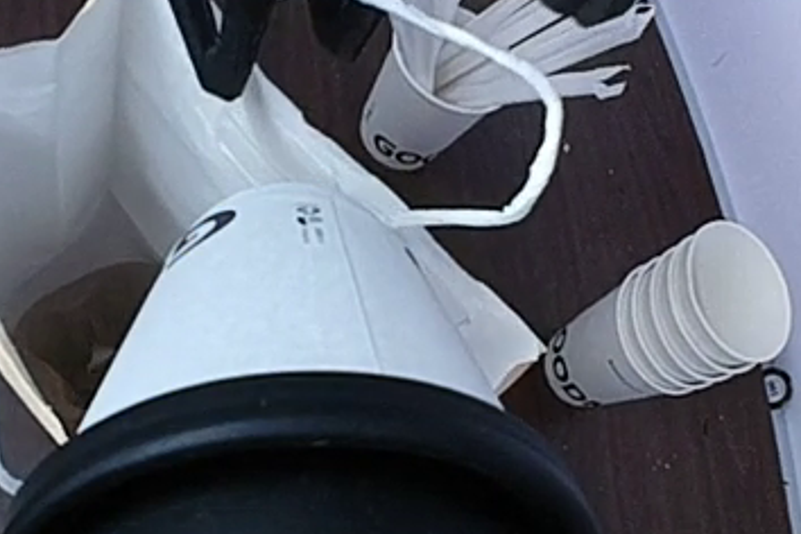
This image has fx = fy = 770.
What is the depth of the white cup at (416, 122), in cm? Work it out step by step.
Actual span ≈ 6.6 cm
Edges: (369, 95), (451, 142)
Apparent span = sqrt((451 - 369)^2 + (142 - 95)^2) = 95 px
Depth = focal length * actual span / apparent span = 770 * 6.6 / 95 = 53.5 cm
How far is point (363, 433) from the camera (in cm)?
7.9
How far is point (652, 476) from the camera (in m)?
0.532
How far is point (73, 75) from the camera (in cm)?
27.4
